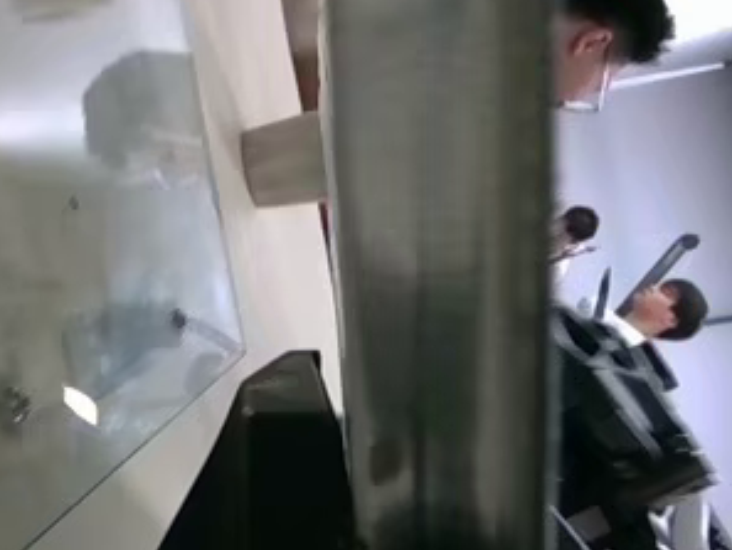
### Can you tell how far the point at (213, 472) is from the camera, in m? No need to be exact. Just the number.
0.07

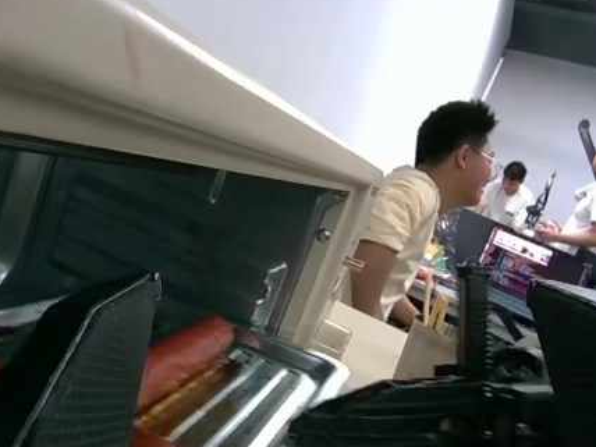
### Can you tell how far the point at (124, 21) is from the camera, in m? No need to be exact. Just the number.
0.09

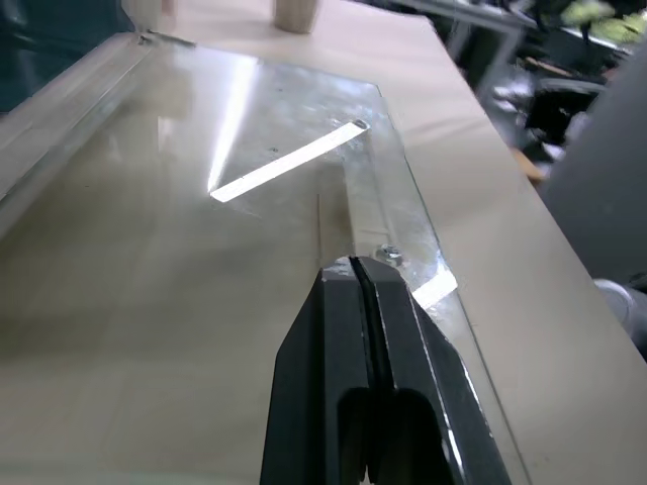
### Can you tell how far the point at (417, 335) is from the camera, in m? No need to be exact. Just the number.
0.06

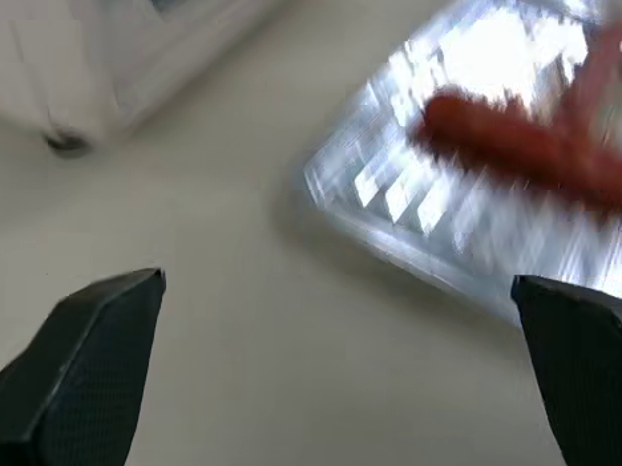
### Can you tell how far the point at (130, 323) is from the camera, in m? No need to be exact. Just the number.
0.08

